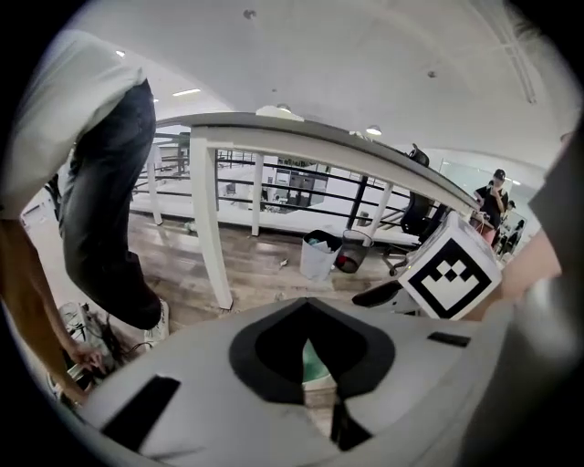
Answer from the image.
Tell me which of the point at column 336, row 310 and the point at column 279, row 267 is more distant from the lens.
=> Farther: the point at column 279, row 267
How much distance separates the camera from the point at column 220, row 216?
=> Depth: 116.1 cm.
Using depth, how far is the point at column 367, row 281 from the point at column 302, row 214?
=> That's roughly 86.0 cm.
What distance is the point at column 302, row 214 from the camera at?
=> 140.7 cm or so.
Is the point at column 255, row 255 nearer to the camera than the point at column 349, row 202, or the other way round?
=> The nearer one is the point at column 255, row 255.
